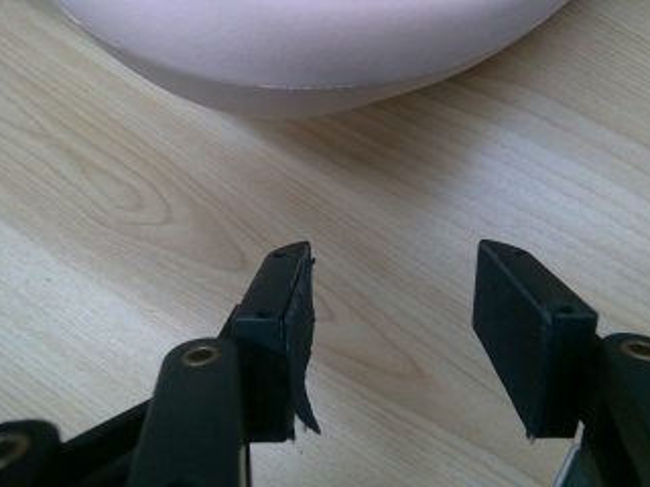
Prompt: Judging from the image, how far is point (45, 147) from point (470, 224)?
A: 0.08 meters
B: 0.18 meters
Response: B

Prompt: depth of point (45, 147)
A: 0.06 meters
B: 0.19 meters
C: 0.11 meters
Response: B

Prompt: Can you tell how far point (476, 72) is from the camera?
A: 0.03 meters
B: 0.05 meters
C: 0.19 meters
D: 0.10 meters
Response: C

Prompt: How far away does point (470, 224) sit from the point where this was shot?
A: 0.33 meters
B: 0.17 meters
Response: B

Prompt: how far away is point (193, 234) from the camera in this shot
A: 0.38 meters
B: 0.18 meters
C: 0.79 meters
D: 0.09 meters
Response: B

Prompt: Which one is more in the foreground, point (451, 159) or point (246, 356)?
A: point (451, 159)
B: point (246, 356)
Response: B

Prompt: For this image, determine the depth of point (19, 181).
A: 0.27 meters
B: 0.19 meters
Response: B

